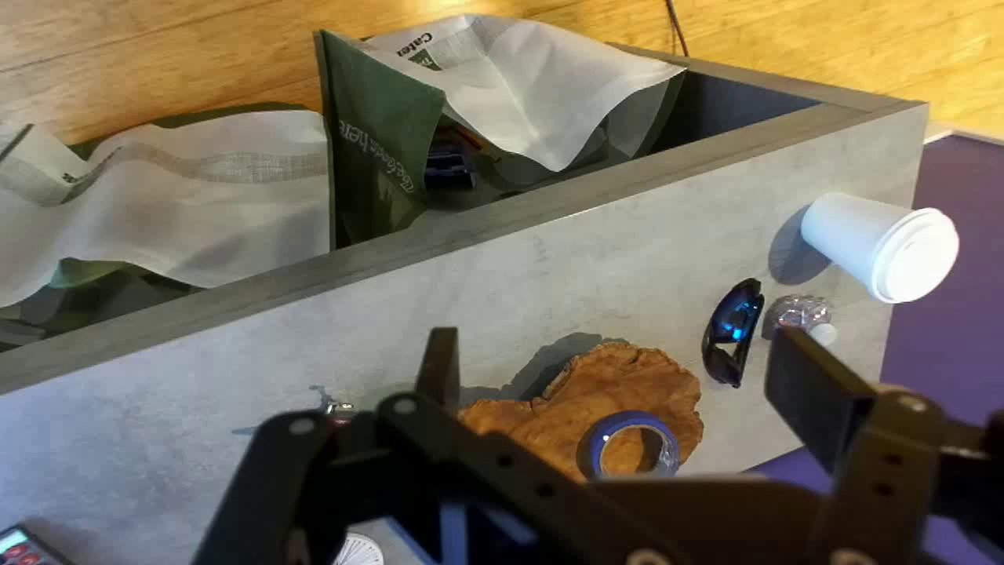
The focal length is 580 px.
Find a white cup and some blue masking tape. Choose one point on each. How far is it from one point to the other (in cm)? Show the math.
White cup: at (890, 242), depth ≈ 51.2 cm
Blue masking tape: at (632, 418), depth ≈ 63.4 cm
Gap across the image ≈ 27.5 cm
Depth gap = 63.4 - 51.2 = 12.2 cm
Straight-line distance = √(gap across the image² + depth gap²) = √(27.5² + 12.2²) = 30.1 cm
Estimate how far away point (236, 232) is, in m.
0.81
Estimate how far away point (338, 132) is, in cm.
105.4
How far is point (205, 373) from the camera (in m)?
0.49
